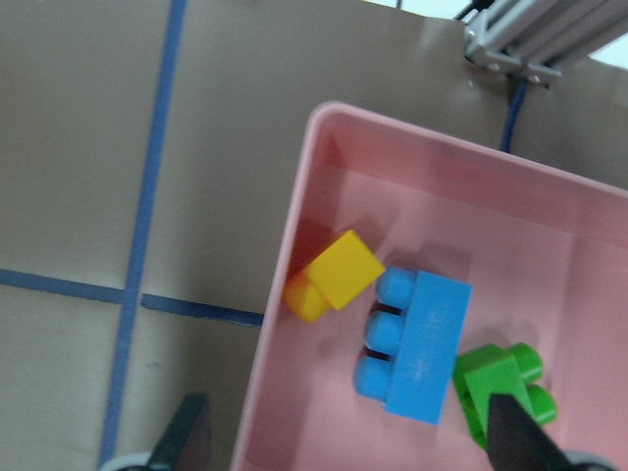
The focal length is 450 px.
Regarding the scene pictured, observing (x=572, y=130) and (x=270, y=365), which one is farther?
(x=572, y=130)

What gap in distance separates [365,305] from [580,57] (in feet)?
0.71

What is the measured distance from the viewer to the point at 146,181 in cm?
31.5

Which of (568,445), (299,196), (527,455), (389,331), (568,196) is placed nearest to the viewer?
(527,455)

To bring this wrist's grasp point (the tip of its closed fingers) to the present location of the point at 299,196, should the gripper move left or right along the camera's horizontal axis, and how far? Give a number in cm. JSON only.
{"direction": "left", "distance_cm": 2.1}

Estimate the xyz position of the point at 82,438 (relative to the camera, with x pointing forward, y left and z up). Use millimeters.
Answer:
(312, 160, -138)

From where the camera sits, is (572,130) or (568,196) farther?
(572,130)

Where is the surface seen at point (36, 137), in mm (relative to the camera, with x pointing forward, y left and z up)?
(307, 189, 67)

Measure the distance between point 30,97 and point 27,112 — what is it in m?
0.01

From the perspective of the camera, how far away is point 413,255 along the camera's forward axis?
332 mm

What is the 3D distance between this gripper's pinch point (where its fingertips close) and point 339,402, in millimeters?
177

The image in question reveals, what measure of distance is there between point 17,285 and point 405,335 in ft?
0.86

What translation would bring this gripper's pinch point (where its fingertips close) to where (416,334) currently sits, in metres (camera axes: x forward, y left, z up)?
(0.137, -0.053, -0.006)

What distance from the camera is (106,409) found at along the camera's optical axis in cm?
31.3

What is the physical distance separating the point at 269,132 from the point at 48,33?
0.16 meters

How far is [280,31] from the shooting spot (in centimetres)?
32.4

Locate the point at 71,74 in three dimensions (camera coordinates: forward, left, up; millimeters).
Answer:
(309, 167, 111)

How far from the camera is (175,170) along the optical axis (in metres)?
0.32

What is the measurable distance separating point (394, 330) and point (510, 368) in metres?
0.08

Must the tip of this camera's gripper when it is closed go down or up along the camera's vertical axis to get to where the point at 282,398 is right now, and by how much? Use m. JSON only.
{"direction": "down", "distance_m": 0.057}

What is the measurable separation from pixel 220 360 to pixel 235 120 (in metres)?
0.17

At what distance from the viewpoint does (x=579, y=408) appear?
347 mm

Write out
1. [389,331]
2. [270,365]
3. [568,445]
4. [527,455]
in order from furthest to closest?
[568,445] > [270,365] > [389,331] > [527,455]

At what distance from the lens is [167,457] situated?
11.1cm

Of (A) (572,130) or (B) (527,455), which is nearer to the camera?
(B) (527,455)

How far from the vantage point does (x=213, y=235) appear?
0.32m

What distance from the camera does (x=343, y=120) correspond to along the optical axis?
0.23 m
